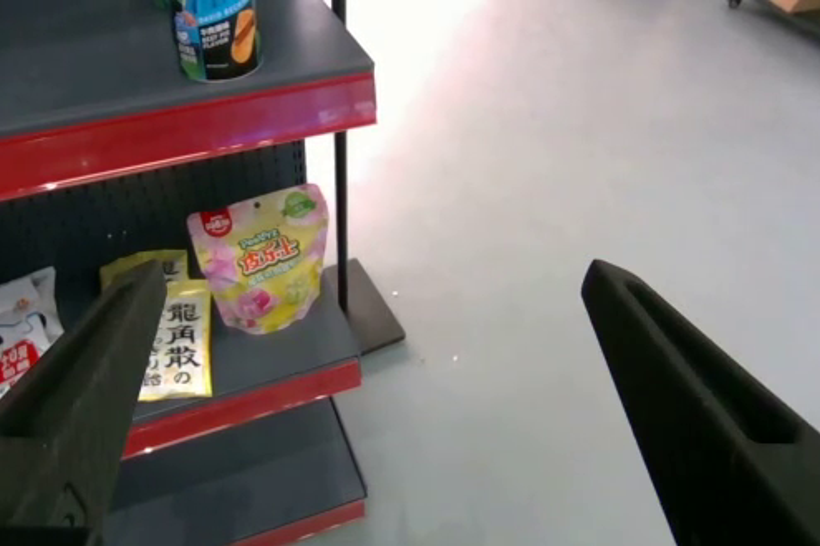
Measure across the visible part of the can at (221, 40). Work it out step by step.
Real span ≈ 6.1 cm
Endpoints: (176, 40), (259, 40)
Apparent span = 259 − 176 = 83 px
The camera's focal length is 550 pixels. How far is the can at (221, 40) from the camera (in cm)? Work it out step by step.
Distance = focal length × real span ÷ apparent span = 550 × 6.1 ÷ 83 = 40.4 cm
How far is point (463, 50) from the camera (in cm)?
238.9
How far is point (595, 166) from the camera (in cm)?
196.8
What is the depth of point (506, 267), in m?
1.66
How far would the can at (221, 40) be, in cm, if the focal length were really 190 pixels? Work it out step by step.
Distance = focal length × real span ÷ apparent span = 190 × 6.1 ÷ 83 = 14.0 cm
